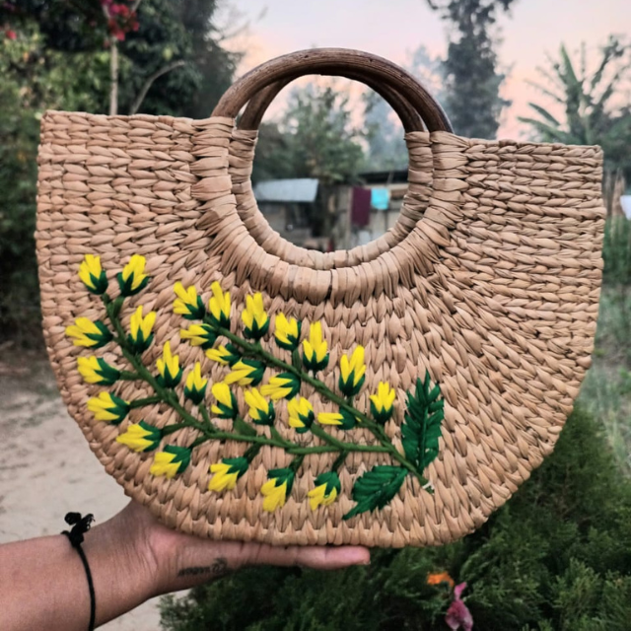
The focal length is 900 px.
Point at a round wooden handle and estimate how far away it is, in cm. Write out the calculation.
Location: (336, 68)
Edges: (236, 82), (431, 96)
Span in the image = √((431 - 236)² + (96 - 82)²) = 196 px
True span ≈ 13.1 cm
Depth = focal length × true span / span in the image = 900 × 13.1 / 196 = 60.2 cm
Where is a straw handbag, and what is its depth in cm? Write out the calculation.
Location: (309, 329)
Edges: (44, 290), (589, 349)
Span in the image = √((589 - 44)² + (349 - 290)²) = 548 px
True span ≈ 37.3 cm
Depth = focal length × true span / span in the image = 900 × 37.3 / 548 = 61.3 cm
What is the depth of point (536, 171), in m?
0.61
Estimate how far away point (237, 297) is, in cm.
61.5
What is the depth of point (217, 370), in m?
0.61
